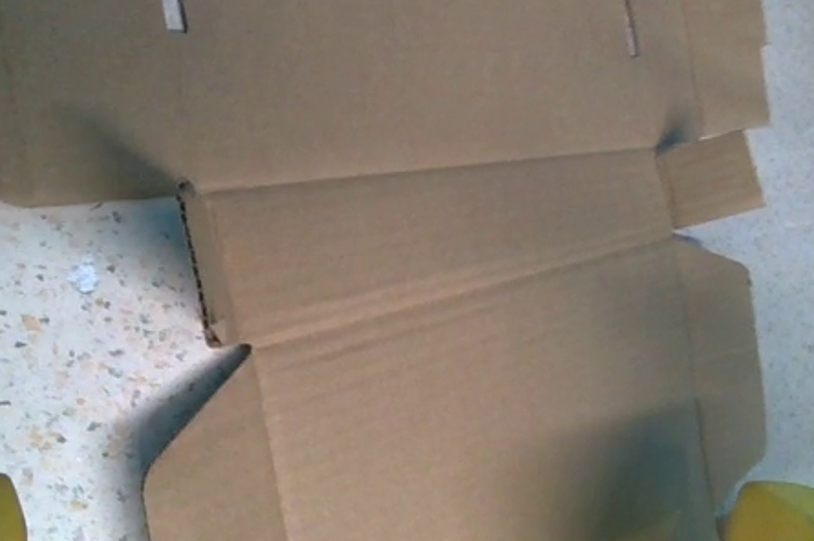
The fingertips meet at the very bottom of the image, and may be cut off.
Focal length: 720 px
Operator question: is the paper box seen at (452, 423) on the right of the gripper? yes
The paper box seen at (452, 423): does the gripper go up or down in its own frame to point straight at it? down
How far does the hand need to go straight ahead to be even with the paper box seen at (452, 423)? 152 mm
